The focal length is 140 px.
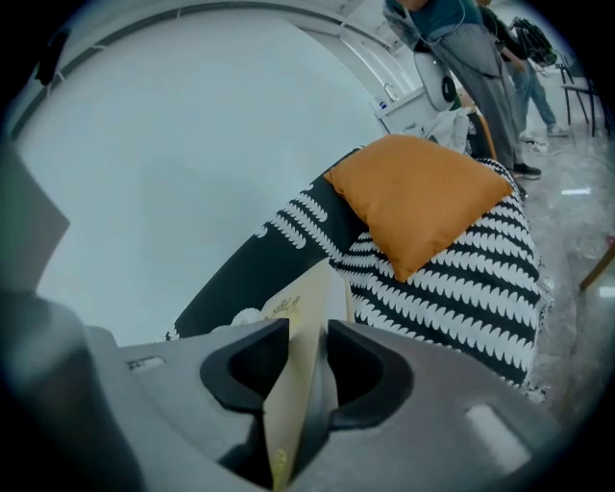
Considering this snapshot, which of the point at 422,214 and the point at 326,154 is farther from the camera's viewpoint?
the point at 326,154

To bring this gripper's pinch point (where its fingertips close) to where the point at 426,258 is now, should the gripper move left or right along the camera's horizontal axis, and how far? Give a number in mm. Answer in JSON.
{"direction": "right", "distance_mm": 237}

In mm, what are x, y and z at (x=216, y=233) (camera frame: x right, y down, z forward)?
(-322, -50, 447)

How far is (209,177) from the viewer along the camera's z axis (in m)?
0.43

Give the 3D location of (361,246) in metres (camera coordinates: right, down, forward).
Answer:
(0.187, -0.004, 0.516)

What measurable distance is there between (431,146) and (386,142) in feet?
0.54

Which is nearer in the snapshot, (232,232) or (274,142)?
(232,232)

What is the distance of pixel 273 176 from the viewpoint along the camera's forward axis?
1.760ft

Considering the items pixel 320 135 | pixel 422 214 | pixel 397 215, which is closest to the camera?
pixel 422 214

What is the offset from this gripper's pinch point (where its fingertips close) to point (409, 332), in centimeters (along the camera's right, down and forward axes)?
(18.3, 9.9, 10.1)

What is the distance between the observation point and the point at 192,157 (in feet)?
1.28

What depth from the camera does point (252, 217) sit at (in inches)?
19.81

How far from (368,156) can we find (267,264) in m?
0.50

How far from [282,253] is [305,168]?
1.314 ft

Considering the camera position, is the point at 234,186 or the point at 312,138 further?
the point at 312,138

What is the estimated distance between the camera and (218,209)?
17.61 inches

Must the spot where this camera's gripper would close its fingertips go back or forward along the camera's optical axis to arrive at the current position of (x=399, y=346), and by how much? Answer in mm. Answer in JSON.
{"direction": "back", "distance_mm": 53}

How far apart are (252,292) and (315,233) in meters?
0.29

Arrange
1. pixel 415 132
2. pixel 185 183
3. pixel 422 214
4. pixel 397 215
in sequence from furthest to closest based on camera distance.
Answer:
pixel 415 132 > pixel 185 183 > pixel 397 215 > pixel 422 214

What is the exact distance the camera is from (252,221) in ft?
1.65

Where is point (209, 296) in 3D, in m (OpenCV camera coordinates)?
(-0.322, 0.155, 0.393)

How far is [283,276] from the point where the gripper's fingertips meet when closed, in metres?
0.36

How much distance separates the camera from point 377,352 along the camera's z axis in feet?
0.18

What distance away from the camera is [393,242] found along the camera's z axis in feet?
0.91

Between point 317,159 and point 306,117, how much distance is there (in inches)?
9.93

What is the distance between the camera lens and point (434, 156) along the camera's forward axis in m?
0.27

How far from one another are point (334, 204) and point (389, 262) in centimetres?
30.9
